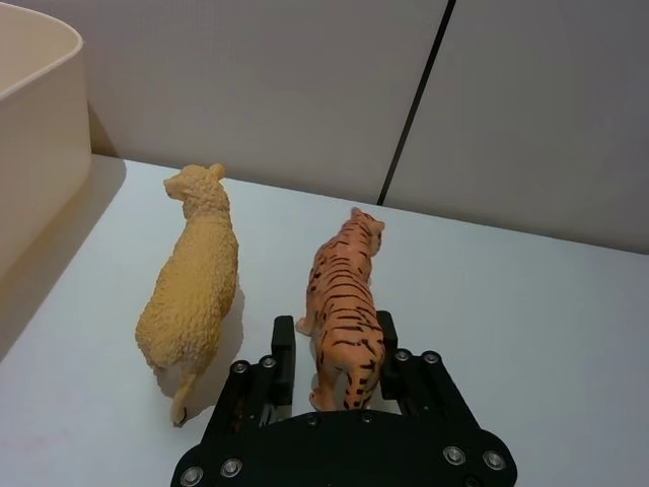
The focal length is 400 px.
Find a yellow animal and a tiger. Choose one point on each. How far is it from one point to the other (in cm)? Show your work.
Yellow animal: pixel (194, 284), depth ≈ 13.8 cm
Tiger: pixel (344, 303), depth ≈ 15.8 cm
Offset across the image ≈ 5.4 cm
Depth offset = 15.8 − 13.8 = 2.0 cm
Straight-line distance = √(offset across the image² + depth offset²) = √(5.4² + 2.0²) = 5.8 cm
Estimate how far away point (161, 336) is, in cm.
12.6
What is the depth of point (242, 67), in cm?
25.6
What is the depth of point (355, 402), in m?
0.15
